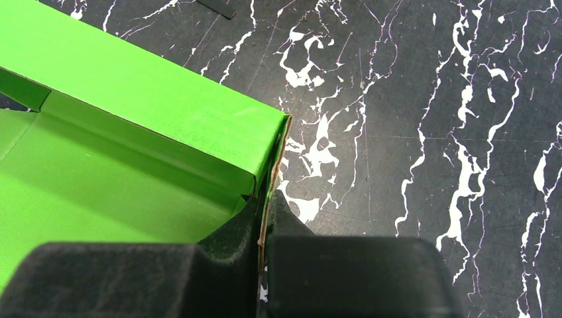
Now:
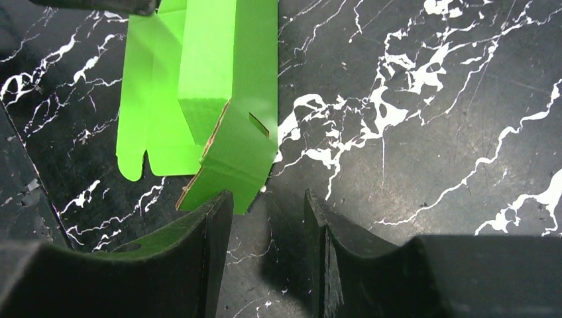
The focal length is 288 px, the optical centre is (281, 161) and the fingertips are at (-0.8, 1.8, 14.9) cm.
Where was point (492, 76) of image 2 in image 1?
[373, 136]
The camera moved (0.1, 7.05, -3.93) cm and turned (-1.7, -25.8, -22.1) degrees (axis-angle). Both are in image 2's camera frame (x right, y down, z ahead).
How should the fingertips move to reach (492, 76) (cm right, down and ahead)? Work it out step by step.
Match in image 1: (373, 136)
Lens distortion: small
With the camera's turn undone = (373, 136) rotated by (1.7, 25.8, 22.1) degrees = (557, 197)
Disparity in y = 197 - 76 = 121 px
Pixels from centre = 197 - 161 = 36 px
Depth = (focal length * move down - pixels from centre * move ahead) / disparity = (288 * 7.05 - 36 * (-3.93)) / 121 = (2030.4 - (-141.48)) / 121 = 2171.88 / 121 = 17.9 cm
Right of the camera ≈ 13.3 cm
Down from the camera ≈ -5.4 cm
From the fingertips = (right, down, depth) - fingertips = (13.3, -5.4, 17.9) - (-0.8, 1.8, 14.9) = (14.1, -7.2, 3.0) cm
Between the fingers? no
